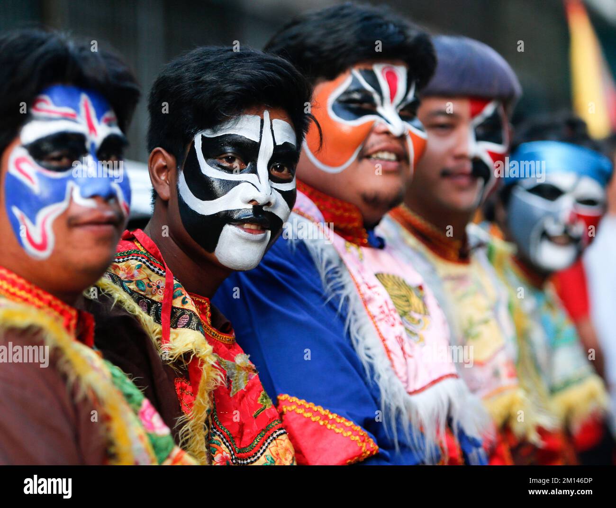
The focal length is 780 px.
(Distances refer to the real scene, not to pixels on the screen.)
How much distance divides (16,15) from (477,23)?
21.9ft

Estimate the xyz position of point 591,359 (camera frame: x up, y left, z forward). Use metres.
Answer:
(-0.59, -1.60, 4.39)

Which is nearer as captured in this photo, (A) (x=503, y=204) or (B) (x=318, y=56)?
(B) (x=318, y=56)

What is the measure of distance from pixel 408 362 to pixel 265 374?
0.52 meters

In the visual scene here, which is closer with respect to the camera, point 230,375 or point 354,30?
point 230,375

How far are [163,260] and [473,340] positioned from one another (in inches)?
65.7

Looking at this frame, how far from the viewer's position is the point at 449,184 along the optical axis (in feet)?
11.1

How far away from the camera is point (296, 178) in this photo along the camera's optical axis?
2.78 meters

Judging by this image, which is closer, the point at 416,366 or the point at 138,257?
the point at 138,257

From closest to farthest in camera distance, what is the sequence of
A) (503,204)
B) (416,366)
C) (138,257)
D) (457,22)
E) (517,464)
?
(138,257)
(416,366)
(517,464)
(503,204)
(457,22)

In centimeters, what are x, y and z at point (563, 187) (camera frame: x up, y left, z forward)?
(34, -132, 401)

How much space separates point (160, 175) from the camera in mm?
2223

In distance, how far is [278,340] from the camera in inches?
93.8

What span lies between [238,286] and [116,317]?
0.66m

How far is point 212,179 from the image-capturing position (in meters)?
2.11

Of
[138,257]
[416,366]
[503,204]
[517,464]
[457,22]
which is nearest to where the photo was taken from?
[138,257]

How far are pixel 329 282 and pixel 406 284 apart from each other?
399 millimetres

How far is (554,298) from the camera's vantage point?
14.1 ft

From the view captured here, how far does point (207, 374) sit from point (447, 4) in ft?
26.6

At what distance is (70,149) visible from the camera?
1.58 meters

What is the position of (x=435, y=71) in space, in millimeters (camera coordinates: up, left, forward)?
(738, -514, 3141)

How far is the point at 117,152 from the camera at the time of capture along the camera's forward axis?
5.58ft

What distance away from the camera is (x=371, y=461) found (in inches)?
89.2
